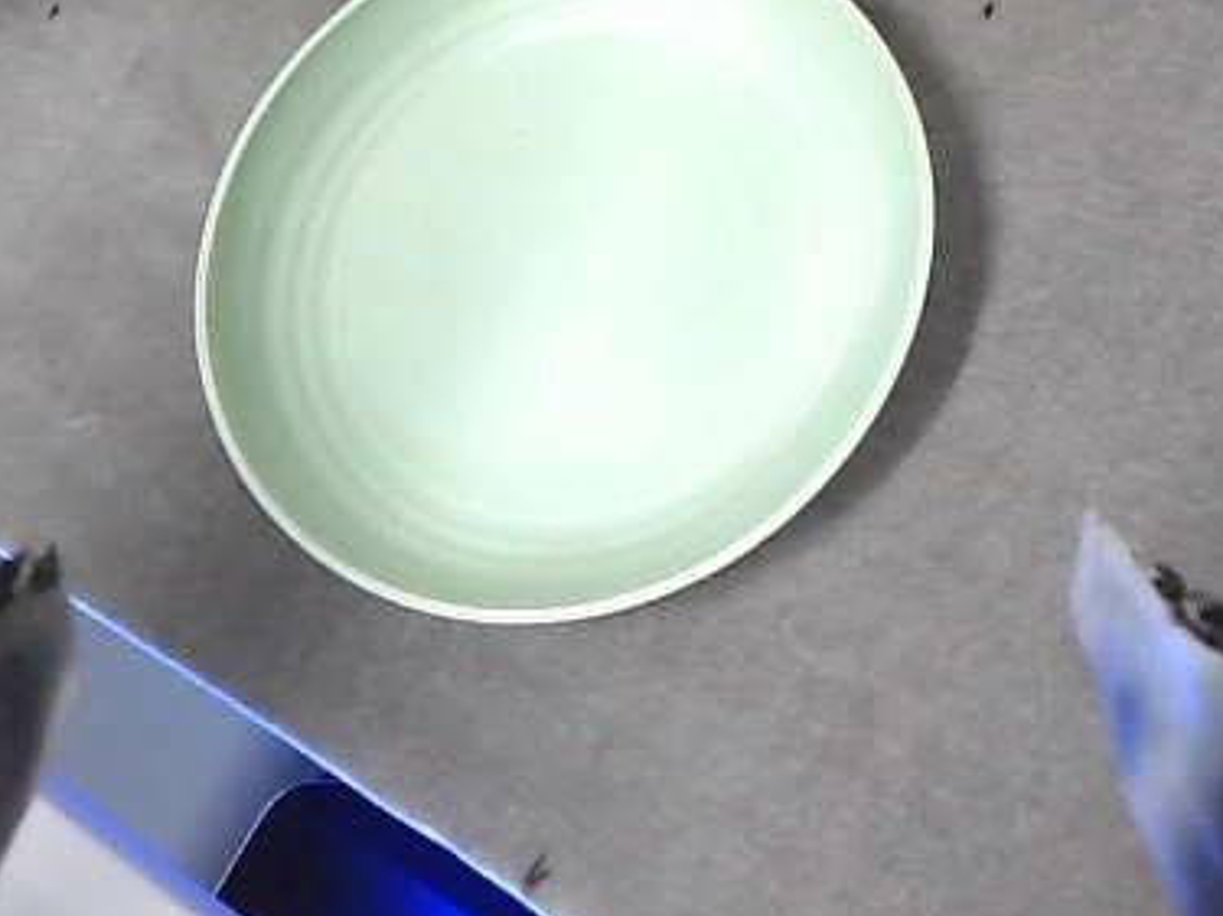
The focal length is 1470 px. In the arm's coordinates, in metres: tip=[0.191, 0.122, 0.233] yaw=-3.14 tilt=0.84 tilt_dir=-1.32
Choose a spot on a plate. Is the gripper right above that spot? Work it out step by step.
Plate: at (569, 255)
Spot straight below the gripper: (832, 827)
Error right in the image: about -0.060 m
Error up in the image: about 0.143 m
Image right, in the arm's axes = (cos(yaw), sin(yaw)) = (cos(-3.14), sin(-3.14)) = (-1.000, -0.002)
Image up, in the arm's axes = (-sin(yaw), cos(yaw)) = (0.002, -1.000)
Move = error right * image right + error up * image up = -0.060 * (-1.000, -0.002) + 0.143 * (0.002, -1.000) = (0.060, -0.143) m
Target = tip + move = (0.191, 0.122) + (0.060, -0.143) = (0.251, -0.021) m
Length of the move = sqrt(0.060^2 + (-0.143)^2) = 0.155 m
Lined up (within 0.02 m)? 0.155 >= 0.02, so no
